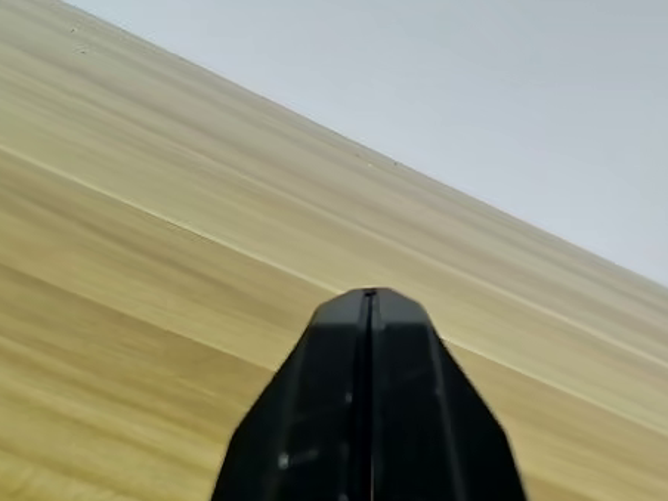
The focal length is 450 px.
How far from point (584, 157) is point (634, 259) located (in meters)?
0.160

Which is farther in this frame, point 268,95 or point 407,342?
point 268,95

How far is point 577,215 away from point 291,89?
1.224ft

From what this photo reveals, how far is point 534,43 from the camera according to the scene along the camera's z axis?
1.483ft

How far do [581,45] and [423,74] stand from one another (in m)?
0.163

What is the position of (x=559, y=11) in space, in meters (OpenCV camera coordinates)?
(0.226, -0.240, 0.436)

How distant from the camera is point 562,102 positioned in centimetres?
47.5

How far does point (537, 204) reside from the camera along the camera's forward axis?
1.747 feet

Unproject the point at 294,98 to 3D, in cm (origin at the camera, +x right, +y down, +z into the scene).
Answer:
(-4.4, -17.3, 51.2)

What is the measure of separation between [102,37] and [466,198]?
1.385ft

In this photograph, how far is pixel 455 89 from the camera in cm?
48.2

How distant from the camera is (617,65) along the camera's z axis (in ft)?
1.484

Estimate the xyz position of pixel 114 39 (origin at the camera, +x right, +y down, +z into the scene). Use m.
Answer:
(-0.229, -0.221, 0.486)

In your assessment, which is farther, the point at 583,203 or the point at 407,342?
the point at 583,203

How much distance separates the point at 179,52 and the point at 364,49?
7.91 inches

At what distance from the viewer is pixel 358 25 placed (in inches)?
18.29

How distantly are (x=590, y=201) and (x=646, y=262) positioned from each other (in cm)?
11.8

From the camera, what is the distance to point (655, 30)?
1.423 feet

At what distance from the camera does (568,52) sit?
45.2cm

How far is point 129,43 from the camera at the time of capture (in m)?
0.500
